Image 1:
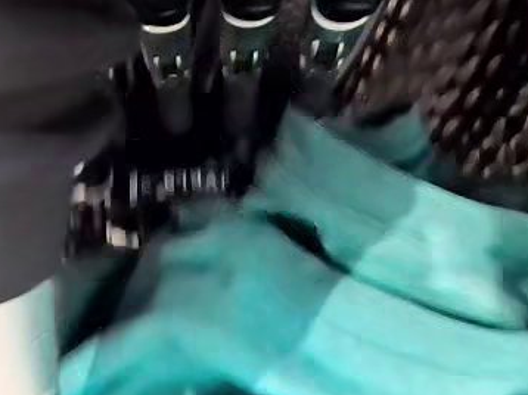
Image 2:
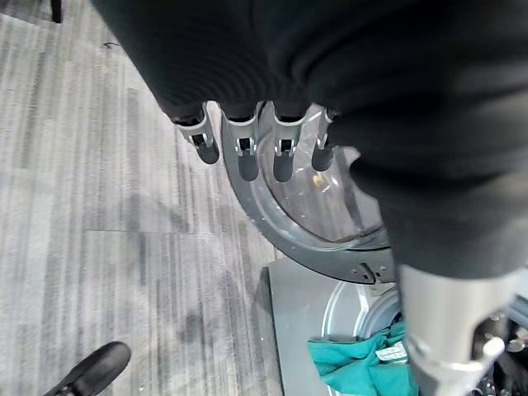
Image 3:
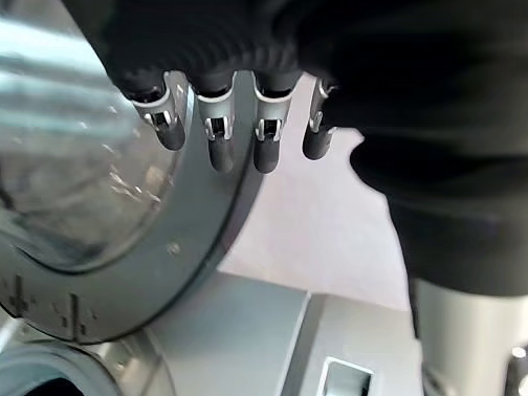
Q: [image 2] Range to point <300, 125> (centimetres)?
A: 12.7 centimeters.
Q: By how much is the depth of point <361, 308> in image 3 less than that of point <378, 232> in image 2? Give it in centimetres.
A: 12.8 centimeters.
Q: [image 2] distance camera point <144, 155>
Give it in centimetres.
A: 66.6 centimeters.
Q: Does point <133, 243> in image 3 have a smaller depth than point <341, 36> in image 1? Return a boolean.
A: False
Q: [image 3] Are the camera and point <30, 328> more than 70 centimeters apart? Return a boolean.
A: False
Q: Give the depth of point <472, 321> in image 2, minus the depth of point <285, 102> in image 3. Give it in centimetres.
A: -6.0 centimeters.
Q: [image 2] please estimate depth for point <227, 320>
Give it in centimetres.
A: 65.2 centimeters.
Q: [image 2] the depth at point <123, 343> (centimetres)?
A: 50.6 centimeters.
